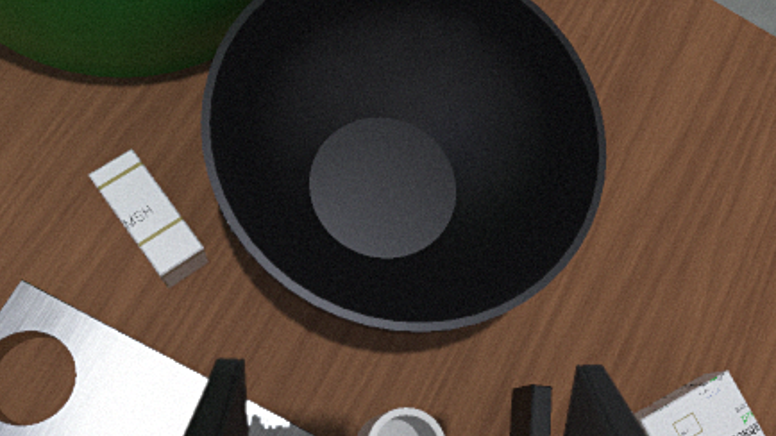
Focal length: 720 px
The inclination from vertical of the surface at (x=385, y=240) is 90 deg.
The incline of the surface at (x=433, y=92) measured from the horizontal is 43 deg.
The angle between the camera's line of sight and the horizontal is 70 deg.
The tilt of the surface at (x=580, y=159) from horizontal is 79 deg.
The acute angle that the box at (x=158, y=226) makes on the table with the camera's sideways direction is 52 deg.
